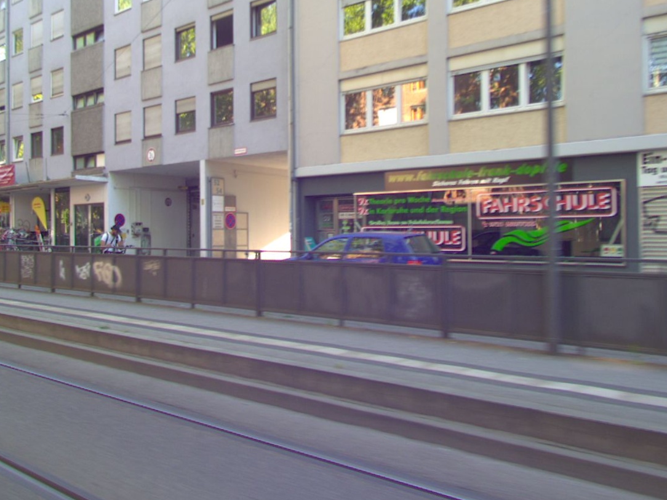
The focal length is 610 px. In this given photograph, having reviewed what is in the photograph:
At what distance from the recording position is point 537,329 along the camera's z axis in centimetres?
672

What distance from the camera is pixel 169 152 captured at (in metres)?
23.3

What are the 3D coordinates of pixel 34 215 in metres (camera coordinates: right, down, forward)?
(-16.25, -1.78, 31.68)

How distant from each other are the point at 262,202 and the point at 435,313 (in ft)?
59.9

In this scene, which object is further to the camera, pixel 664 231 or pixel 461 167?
pixel 461 167

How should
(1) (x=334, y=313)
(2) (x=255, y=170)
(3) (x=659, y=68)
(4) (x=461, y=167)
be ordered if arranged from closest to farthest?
1. (1) (x=334, y=313)
2. (3) (x=659, y=68)
3. (4) (x=461, y=167)
4. (2) (x=255, y=170)

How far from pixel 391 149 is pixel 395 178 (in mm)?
803

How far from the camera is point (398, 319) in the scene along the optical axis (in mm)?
7543

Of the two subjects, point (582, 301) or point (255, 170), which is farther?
point (255, 170)

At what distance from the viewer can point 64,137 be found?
27.6 m

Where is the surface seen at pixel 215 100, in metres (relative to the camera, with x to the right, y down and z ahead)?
(-4.40, -5.39, 22.17)

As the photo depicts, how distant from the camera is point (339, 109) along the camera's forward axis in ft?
61.2

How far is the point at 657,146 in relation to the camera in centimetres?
1400

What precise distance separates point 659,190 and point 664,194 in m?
0.14

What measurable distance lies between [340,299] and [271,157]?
13683mm

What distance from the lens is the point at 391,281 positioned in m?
7.59

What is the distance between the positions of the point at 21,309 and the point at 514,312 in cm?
721

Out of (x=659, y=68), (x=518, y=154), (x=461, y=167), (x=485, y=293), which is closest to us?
(x=485, y=293)

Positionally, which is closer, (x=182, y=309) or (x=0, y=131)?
(x=182, y=309)

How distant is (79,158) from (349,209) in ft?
48.9

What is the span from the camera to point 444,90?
54.7 ft

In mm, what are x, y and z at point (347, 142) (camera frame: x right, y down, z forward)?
(393, -3128, 18542)

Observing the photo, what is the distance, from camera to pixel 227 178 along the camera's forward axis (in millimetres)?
23273
